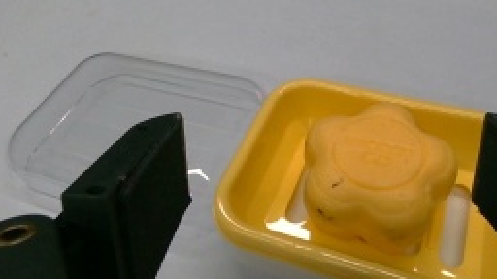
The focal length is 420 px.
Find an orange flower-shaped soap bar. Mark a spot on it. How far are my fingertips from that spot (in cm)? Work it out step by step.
Where the fingertips would meet: at (327, 148), depth ~ 11.2 cm
Orange flower-shaped soap bar: at (381, 167), depth ~ 16.5 cm
Ahead = object depth - fingertip depth = 16.5 - 11.2 = 5.3 cm
Right of the fingertips ~ 2.5 cm
Down from the fingertips ~ 1.1 cm
Straight-line distance = sqrt(ahead**2 + right**2 + down**2) = sqrt(5.3**2 + 2.5**2 + 1.1**2) = 6.0 cm
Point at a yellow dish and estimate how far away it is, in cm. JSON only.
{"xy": [268, 214], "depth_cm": 19.6}
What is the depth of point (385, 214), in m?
0.155
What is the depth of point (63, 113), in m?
0.265
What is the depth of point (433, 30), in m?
0.289
